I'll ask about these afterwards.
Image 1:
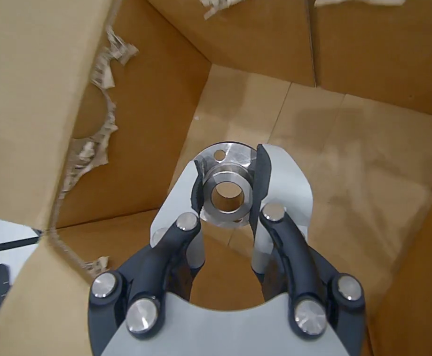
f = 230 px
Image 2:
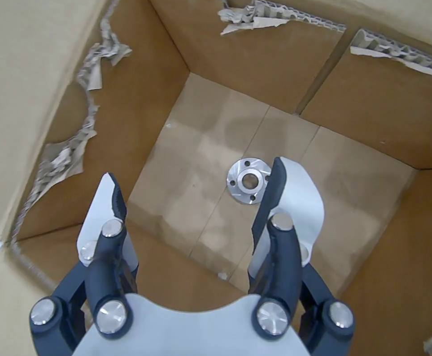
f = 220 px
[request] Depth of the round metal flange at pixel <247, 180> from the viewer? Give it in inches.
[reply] 11 inches
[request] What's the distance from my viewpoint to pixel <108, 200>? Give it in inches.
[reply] 4 inches
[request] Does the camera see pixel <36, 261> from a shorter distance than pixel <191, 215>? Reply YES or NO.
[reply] YES
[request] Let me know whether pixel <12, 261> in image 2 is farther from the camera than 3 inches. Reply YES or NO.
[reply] YES
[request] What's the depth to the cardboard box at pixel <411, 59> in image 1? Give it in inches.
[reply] 5 inches
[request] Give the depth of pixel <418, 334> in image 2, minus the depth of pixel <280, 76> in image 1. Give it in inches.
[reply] -3 inches
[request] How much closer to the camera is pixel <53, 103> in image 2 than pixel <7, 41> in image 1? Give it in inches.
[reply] 1 inch
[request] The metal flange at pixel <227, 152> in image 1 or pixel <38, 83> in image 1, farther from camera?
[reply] pixel <38, 83> in image 1
